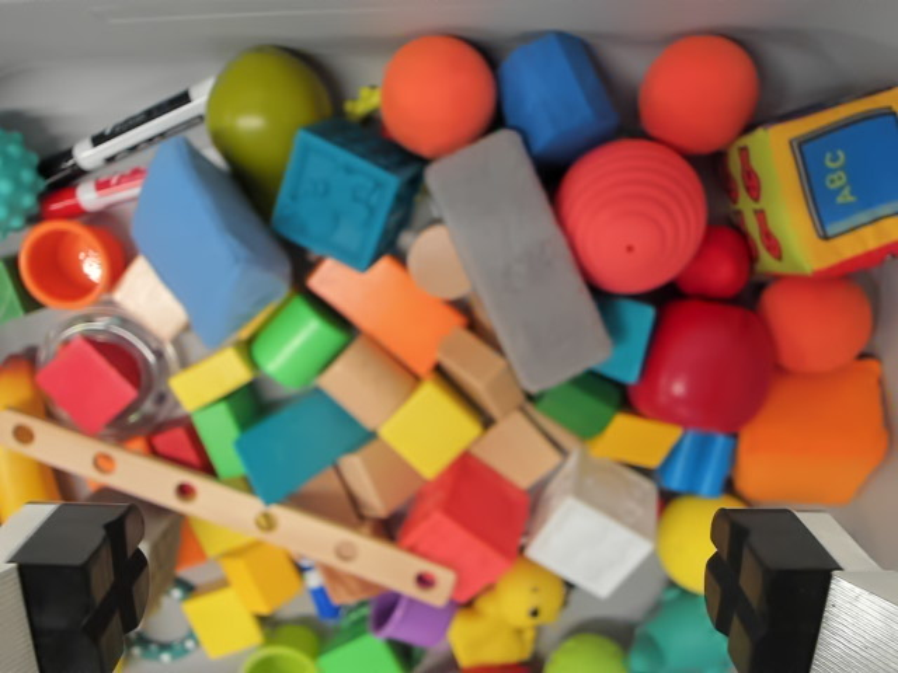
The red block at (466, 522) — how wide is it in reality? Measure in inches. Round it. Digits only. 3
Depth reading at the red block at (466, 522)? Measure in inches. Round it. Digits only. 16
